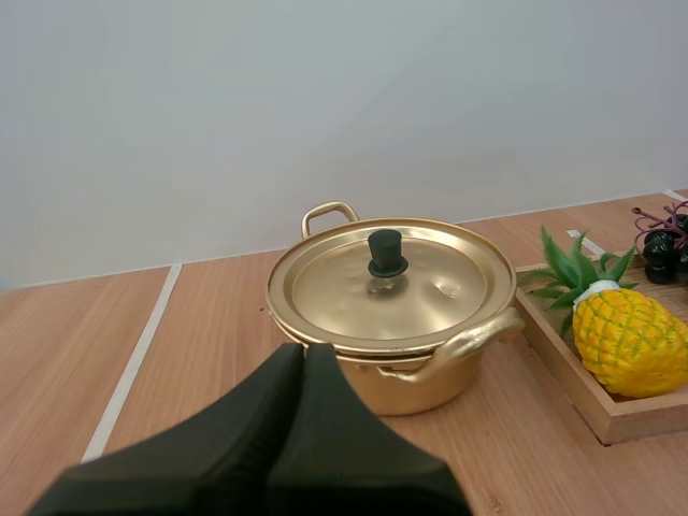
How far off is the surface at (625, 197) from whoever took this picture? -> Roughly 52.2 cm.
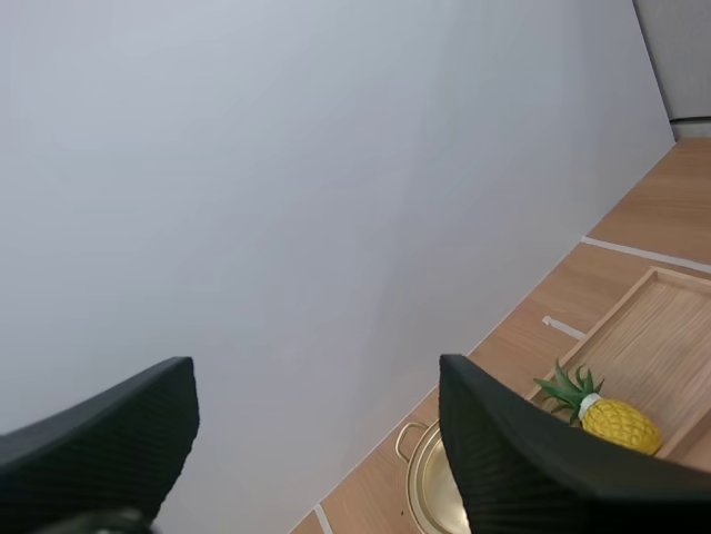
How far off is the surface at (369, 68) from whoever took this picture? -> Roughly 51.2 cm.
